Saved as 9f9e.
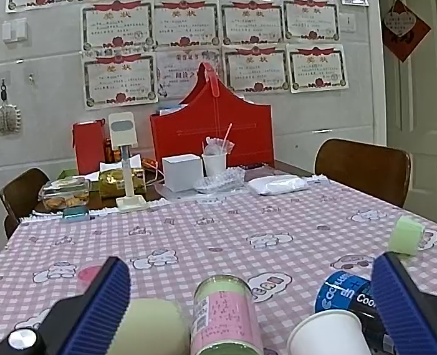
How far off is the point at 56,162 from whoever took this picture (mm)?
1371 mm

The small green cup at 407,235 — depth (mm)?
527 mm

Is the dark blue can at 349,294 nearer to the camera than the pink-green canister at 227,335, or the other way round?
the pink-green canister

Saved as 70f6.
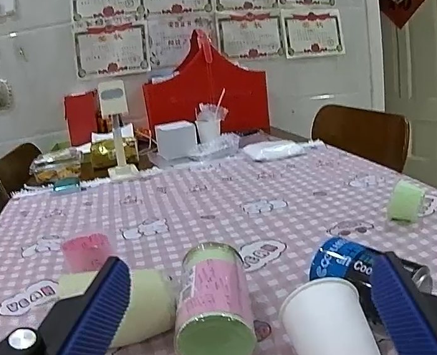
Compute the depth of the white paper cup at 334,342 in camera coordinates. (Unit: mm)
256 mm

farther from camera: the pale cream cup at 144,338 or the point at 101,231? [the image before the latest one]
the point at 101,231

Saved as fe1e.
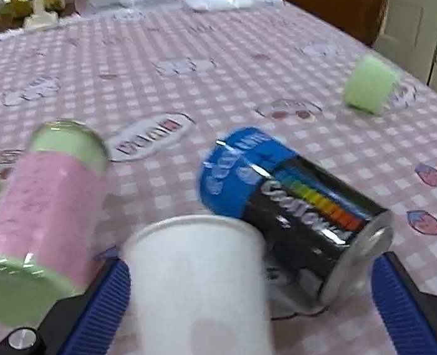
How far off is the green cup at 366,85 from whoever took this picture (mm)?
368 mm

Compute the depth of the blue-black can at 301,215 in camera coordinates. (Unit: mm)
194 mm

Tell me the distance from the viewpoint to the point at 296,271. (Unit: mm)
198 mm

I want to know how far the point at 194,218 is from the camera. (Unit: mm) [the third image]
175 mm

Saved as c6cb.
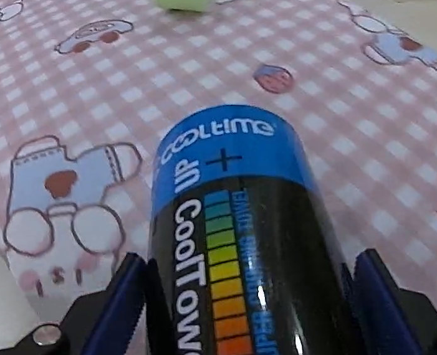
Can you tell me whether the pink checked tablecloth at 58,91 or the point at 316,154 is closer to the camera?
the point at 316,154

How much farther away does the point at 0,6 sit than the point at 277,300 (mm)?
282 mm

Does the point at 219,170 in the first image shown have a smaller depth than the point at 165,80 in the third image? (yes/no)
no

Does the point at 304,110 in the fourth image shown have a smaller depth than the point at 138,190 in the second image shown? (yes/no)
yes

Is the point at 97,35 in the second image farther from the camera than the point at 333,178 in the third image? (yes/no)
yes

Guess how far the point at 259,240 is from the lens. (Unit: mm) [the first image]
681 mm

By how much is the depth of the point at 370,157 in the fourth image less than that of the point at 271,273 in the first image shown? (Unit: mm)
343 mm

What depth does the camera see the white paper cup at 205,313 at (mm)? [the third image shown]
153 mm

